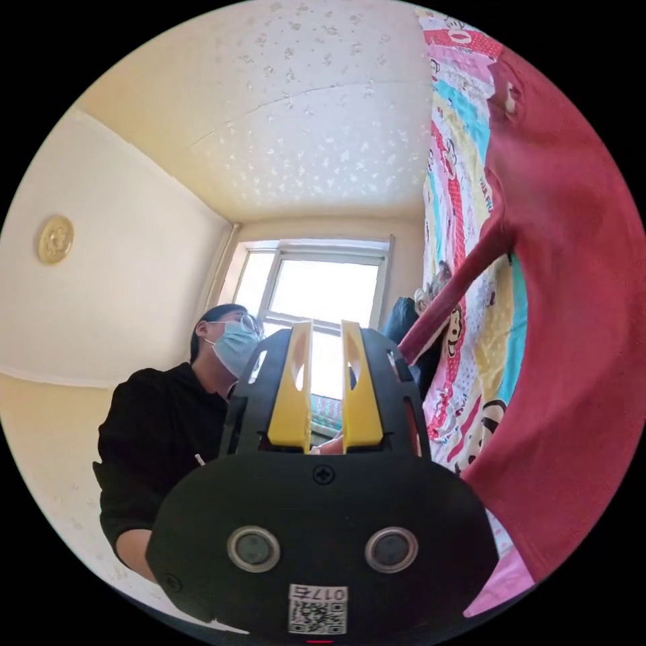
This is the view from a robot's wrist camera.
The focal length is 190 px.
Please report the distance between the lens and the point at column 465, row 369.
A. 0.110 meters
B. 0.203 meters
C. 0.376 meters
C.

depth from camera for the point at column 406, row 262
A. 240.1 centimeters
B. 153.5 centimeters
B.

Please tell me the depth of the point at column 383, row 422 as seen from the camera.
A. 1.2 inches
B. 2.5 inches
B.

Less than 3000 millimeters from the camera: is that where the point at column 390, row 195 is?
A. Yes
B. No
A.

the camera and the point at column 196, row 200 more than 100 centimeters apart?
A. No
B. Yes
B.

